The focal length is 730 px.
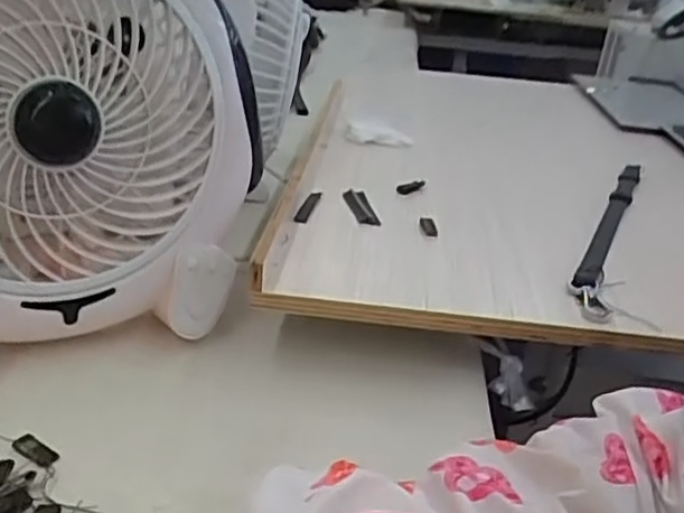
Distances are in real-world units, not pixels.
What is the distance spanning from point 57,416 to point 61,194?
11.5 cm

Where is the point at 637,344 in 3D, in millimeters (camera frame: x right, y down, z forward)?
(167, 50, 419)

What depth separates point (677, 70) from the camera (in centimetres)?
127.2

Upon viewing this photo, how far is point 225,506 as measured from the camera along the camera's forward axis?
0.33 m

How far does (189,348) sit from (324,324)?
87mm

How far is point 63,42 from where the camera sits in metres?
0.36

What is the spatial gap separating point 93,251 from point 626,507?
0.965ft

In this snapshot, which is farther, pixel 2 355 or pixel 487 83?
pixel 487 83

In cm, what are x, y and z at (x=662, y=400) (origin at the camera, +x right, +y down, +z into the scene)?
(14.8, 6.6, 34.1)

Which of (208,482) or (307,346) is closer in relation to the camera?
(208,482)

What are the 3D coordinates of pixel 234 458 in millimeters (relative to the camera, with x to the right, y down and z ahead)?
(-53, 100, 362)

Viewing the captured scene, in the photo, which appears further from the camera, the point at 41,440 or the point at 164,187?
the point at 164,187

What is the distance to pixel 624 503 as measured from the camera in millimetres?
261

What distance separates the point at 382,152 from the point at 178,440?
435 millimetres

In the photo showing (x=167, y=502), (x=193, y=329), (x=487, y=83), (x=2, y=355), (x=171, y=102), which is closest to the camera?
(x=167, y=502)

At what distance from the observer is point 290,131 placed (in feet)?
3.34

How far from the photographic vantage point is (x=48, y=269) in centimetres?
39.8

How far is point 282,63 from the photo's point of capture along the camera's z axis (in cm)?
60.0

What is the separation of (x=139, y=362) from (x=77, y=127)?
0.14m

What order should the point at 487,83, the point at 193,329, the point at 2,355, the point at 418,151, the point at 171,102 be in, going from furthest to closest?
the point at 487,83 > the point at 418,151 > the point at 171,102 > the point at 193,329 > the point at 2,355

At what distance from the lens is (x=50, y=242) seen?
15.41 inches

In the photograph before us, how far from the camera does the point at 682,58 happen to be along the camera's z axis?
127.6cm

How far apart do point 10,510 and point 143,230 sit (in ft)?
0.56
